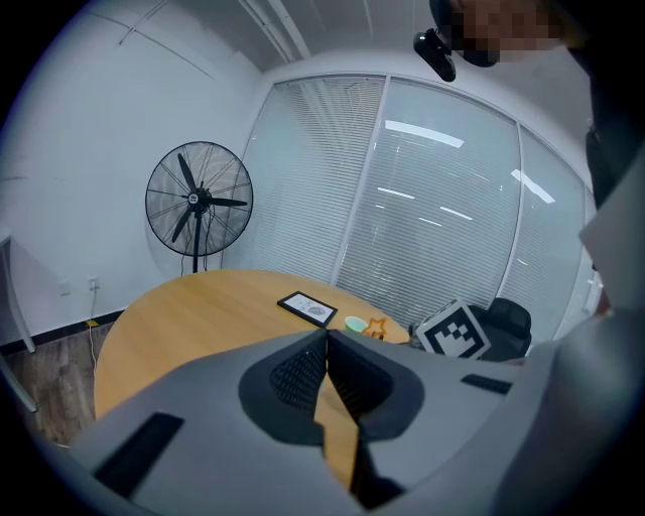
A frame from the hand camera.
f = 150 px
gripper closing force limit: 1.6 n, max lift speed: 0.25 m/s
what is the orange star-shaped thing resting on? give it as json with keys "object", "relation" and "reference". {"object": "orange star-shaped thing", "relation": "on", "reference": "wooden table"}
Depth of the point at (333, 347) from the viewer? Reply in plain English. It's about 0.098 m away.
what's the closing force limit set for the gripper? 1.6 n
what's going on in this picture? a wrist or gripper camera looks over a wooden table with a few small items on it, in a white room with a big black fan and glass panels with blinds.
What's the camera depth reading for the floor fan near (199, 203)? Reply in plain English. The camera is 0.795 m from the floor fan near (199, 203).
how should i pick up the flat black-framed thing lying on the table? grip it by the frame's edges
